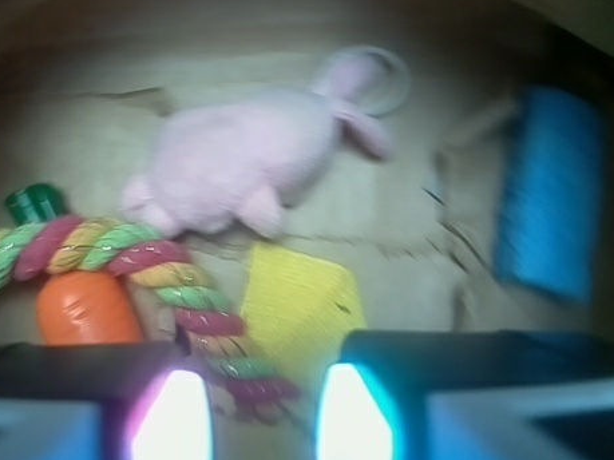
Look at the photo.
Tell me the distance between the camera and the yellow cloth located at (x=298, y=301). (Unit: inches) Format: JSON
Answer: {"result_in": 6.5}
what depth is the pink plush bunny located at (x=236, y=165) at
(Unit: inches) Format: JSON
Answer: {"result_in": 5.4}
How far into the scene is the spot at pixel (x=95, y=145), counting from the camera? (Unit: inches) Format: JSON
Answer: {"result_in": 6.3}
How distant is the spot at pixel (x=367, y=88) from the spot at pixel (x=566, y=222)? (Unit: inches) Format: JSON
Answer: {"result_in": 3.3}
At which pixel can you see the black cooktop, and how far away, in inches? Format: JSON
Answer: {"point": null, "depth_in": null}
